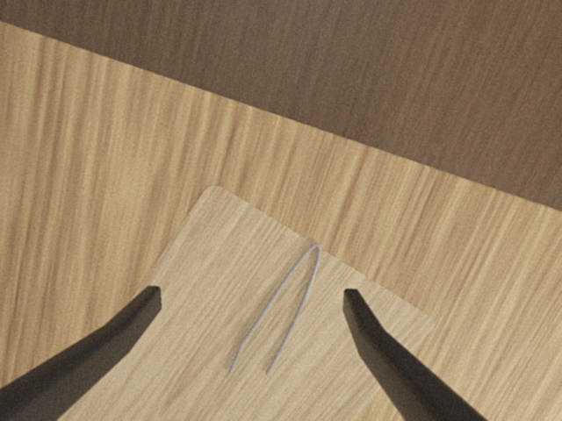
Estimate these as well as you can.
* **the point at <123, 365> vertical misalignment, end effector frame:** 16 cm down.
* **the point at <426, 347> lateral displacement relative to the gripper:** 19 cm to the right.
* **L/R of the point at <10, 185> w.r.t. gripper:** Left.
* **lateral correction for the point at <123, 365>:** Left.
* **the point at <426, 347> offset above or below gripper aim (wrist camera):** 19 cm down.
